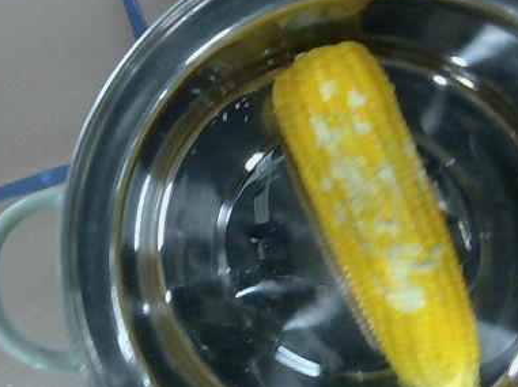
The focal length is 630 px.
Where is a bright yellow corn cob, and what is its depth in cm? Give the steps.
Position in the image: (352, 152)
Endpoints: (334, 256), (440, 214)
Apparent size = sqrt((440 - 334)^2 + (256 - 214)^2) = 114 px
True size ≈ 4.7 cm
Depth = focal length * true size / apparent size = 630 * 4.7 / 114 = 26.0 cm
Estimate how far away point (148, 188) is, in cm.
26.7
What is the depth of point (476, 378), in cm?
26.7
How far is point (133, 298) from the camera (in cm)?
24.6
